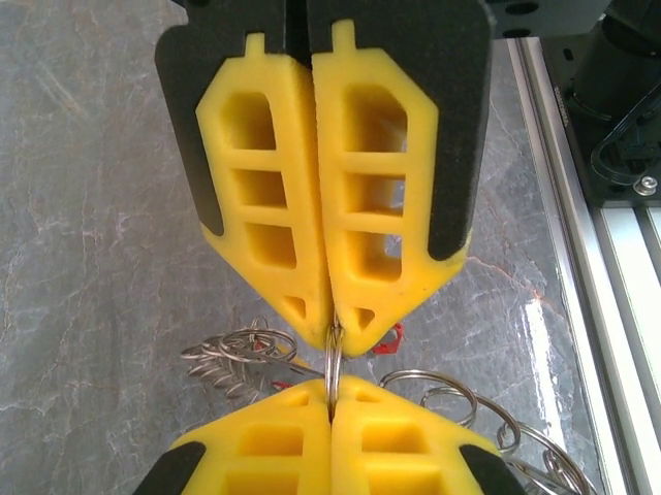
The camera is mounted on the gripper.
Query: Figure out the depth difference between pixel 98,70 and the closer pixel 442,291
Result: About 16.8 cm
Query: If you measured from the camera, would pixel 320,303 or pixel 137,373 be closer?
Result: Pixel 320,303
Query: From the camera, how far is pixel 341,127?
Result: About 6.6 cm
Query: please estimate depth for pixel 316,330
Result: About 8.8 cm
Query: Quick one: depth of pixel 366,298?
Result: About 7.9 cm
